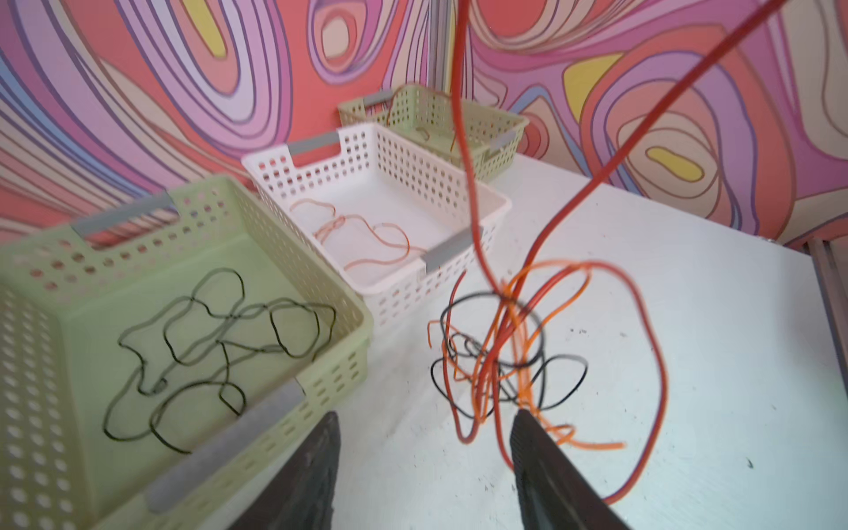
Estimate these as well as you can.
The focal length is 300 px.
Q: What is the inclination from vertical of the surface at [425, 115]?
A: 4°.
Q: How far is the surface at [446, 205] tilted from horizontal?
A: 86°.
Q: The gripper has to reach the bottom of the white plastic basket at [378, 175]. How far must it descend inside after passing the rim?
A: 82 mm.
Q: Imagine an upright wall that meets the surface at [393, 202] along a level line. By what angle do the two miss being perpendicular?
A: 2°.
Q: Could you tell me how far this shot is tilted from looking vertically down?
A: 46°.
